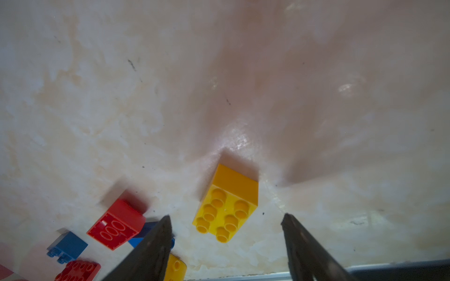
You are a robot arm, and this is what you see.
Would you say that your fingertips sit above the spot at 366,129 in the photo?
no

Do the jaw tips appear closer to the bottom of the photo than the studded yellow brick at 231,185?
yes

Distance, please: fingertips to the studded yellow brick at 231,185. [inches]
0.9 inches

